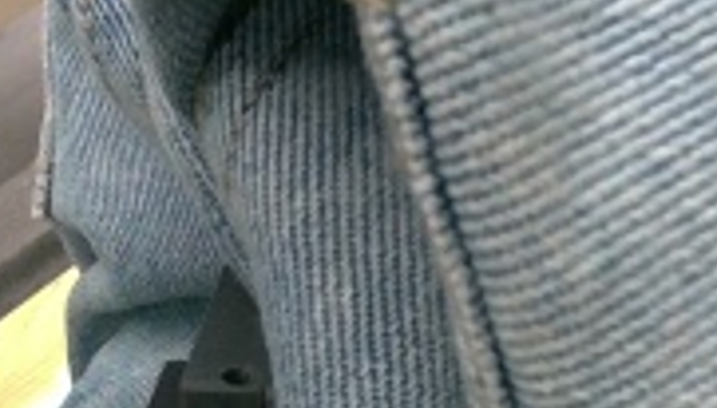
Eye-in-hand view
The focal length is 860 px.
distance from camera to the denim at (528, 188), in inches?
2.3
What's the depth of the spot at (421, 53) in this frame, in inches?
2.2
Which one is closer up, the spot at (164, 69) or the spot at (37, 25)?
spot at (164, 69)
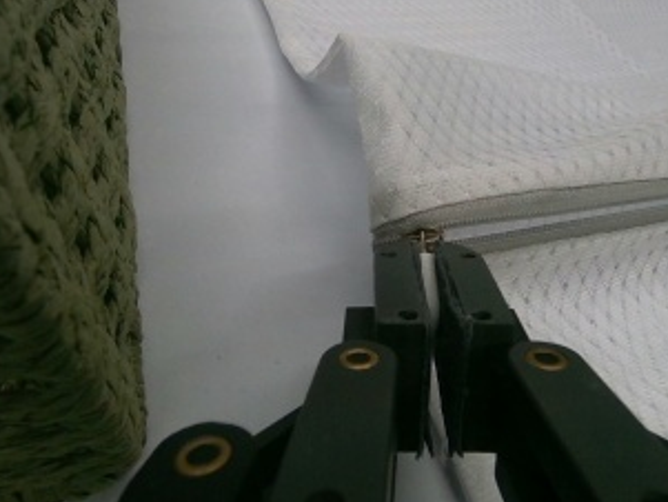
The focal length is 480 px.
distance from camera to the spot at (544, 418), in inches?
2.2
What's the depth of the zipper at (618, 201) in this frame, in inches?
6.0
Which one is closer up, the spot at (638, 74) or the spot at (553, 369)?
spot at (553, 369)
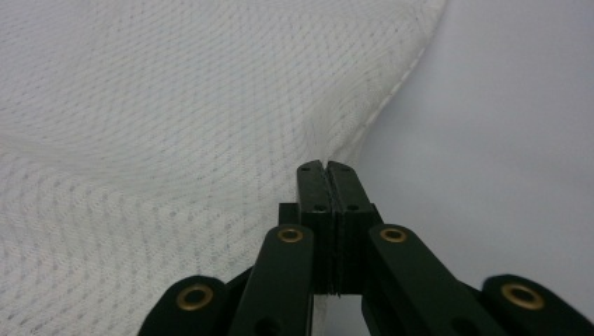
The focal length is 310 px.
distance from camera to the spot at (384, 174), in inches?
5.6
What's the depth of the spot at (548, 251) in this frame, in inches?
5.0
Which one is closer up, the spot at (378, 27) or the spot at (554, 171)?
spot at (554, 171)
